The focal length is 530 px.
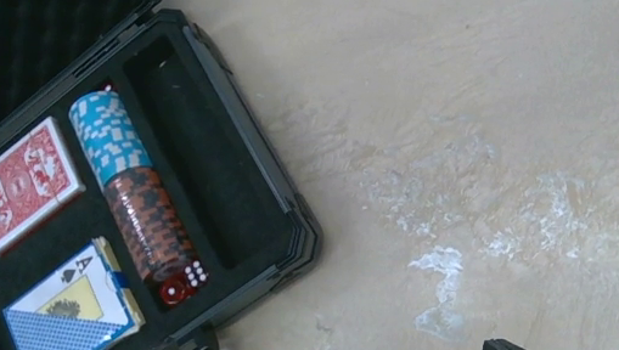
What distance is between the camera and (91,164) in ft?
1.180

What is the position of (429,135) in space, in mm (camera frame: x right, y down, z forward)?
(80, -26, 351)

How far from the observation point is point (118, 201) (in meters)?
0.341

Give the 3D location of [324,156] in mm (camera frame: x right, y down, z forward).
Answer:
(11, -13, 375)

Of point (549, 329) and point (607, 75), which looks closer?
point (549, 329)

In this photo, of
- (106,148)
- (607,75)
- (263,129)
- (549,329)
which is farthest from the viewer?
(263,129)

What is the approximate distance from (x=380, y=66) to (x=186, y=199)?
0.530ft

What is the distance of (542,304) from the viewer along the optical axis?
0.993 feet

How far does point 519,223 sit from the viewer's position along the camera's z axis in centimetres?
31.8

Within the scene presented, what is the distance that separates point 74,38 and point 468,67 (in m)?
0.287

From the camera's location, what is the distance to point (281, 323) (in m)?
0.358

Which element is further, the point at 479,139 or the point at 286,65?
the point at 286,65

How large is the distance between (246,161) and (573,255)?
0.680 feet

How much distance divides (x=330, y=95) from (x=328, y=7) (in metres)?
0.069

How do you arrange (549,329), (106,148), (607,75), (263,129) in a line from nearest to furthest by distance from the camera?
(549,329) → (607,75) → (106,148) → (263,129)

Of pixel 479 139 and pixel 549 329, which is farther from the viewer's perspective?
pixel 479 139

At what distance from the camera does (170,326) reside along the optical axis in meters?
0.327

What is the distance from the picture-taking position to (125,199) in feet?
1.111

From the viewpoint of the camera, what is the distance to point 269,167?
33.7 cm

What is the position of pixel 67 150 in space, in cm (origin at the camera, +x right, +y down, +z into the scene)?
(-17.1, -1.7, 38.5)

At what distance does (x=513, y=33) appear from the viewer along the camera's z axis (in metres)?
0.348

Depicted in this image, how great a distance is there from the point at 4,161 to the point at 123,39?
126mm

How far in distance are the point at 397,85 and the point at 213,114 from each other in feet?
0.427
